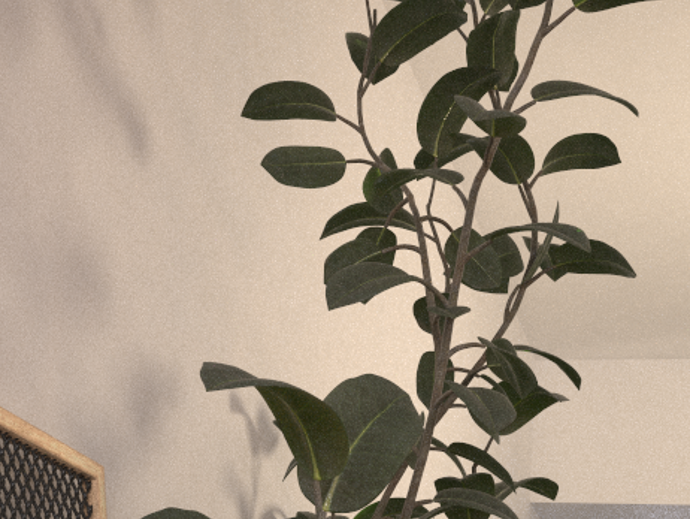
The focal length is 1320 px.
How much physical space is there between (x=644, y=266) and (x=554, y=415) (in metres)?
1.47

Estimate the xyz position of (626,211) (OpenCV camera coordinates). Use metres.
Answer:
(1.20, -0.20, 5.58)

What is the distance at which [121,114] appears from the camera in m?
2.47

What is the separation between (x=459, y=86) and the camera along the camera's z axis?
2.66m

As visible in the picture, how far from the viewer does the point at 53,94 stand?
2.23 metres

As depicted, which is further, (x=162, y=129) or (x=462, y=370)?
(x=162, y=129)

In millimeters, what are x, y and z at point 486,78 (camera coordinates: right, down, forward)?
(283, -360, 2650)

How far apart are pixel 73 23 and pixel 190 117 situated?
502mm

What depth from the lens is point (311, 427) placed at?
1.50 m

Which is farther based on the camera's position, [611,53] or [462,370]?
[611,53]

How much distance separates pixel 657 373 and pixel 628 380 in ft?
0.56

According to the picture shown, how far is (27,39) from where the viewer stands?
2.16m

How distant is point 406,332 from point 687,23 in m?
1.38

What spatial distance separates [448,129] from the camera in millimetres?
2723

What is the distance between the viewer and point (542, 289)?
646 centimetres

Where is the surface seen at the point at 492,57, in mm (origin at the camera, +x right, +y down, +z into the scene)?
(296, -404, 2664)

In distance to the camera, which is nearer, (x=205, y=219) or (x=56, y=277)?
(x=56, y=277)

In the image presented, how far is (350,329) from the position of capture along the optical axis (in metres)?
3.87

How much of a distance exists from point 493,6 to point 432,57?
1.81m

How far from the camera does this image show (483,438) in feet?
19.2

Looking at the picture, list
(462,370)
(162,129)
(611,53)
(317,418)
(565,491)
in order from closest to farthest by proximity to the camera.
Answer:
(317,418) → (462,370) → (162,129) → (611,53) → (565,491)

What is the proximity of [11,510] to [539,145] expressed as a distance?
3539 mm

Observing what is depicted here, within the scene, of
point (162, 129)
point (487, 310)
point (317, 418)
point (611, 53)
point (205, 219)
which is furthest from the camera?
point (487, 310)
